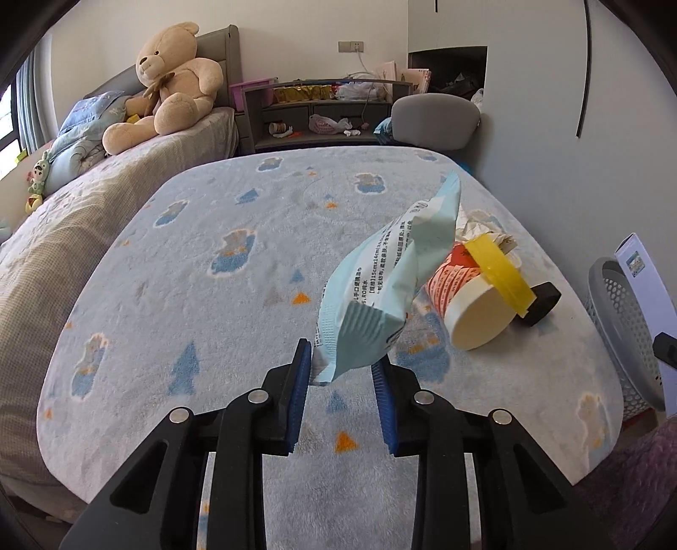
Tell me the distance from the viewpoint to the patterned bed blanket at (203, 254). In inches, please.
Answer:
Roughly 11.3 inches
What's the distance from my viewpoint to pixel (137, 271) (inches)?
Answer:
Roughly 10.7 inches
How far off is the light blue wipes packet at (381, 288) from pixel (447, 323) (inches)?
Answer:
Roughly 4.3 inches
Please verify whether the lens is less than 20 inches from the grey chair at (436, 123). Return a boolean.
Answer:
False
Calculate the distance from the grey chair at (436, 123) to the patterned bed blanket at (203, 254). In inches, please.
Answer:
Roughly 34.9 inches
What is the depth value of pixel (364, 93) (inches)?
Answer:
Roughly 48.6 inches
